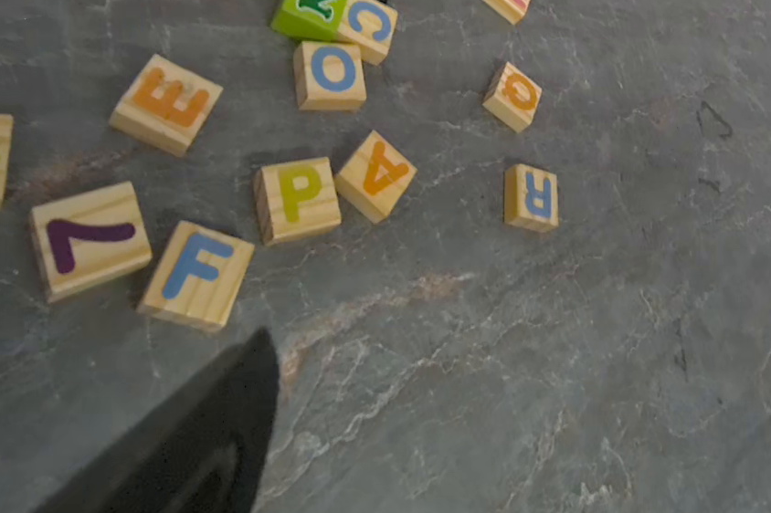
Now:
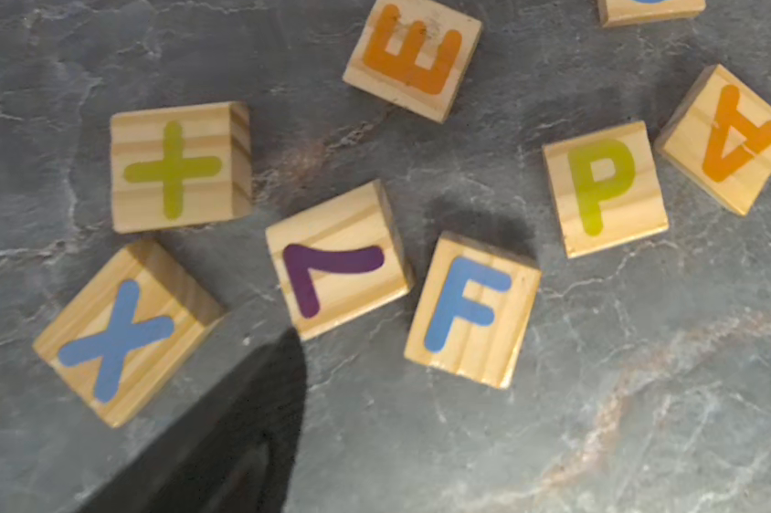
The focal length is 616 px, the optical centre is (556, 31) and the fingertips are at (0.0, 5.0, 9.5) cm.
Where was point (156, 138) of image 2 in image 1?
out of view
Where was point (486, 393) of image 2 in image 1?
[197, 349]
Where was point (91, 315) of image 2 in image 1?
out of view
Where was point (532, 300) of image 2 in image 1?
[245, 268]
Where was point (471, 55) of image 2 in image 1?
[211, 110]
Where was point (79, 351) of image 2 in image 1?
out of view
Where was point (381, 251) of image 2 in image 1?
[133, 227]
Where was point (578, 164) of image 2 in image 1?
[284, 178]
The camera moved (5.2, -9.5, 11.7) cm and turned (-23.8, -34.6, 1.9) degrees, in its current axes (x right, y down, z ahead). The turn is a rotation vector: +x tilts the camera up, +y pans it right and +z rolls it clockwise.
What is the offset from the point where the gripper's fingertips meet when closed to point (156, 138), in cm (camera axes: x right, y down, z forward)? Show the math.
Match in image 1: out of view, so can't triangulate
Estimated depth ≈ 16.2 cm
Right of the camera ≈ -10.5 cm
Down from the camera ≈ 2.6 cm
From the fingertips = (right, down, depth) - fingertips = (-10.5, 2.6, 16.2) - (0.0, 5.0, 9.5) = (-10.5, -2.4, 6.7) cm
Between the fingers? no
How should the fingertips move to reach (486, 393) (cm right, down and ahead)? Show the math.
Match in image 1: (197, 349)
Lens distortion: small
Without the rotation = (197, 349) rotated by (23.8, 34.6, -1.9) degrees = (625, 47)
Shift in y = 47 - 393 = -346 px
Pixels from centre = 47 - 31 = 16 px
Depth = (focal length * move down - pixels from centre * move ahead) / shift = (616 * (-9.5) - 16 * 11.7) / (-346) = (-5852 - 187.2) / (-346) = -6039.2 / (-346) = 17.5 cm
Right of the camera ≈ -2.0 cm
Down from the camera ≈ 9.7 cm
From the fingertips = (right, down, depth) - fingertips = (-2.0, 9.7, 17.5) - (0.0, 5.0, 9.5) = (-2.0, 4.7, 8.0) cm
Between the fingers? no
